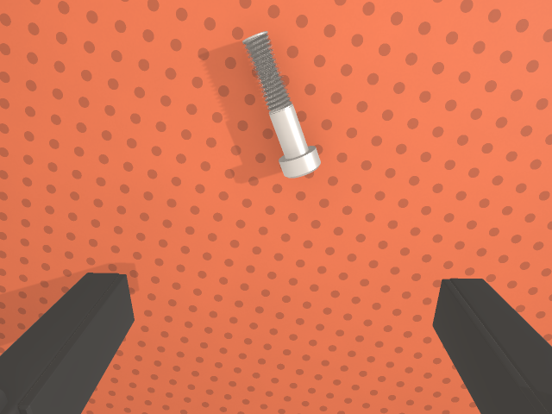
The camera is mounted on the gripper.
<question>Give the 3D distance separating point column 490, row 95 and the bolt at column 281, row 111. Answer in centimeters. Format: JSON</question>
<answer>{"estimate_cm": 8.0}</answer>
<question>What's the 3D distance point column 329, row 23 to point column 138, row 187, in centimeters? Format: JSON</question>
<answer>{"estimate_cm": 10.3}</answer>
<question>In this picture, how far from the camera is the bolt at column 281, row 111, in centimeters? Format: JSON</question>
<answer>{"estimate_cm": 13.2}</answer>
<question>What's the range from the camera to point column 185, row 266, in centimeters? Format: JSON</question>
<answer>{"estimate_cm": 17.4}</answer>
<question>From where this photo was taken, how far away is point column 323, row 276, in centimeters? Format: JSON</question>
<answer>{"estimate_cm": 17.2}</answer>
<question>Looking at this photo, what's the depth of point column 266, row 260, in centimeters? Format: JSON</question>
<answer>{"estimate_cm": 17.0}</answer>
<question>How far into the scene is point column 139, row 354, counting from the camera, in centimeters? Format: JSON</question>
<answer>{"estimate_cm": 19.7}</answer>
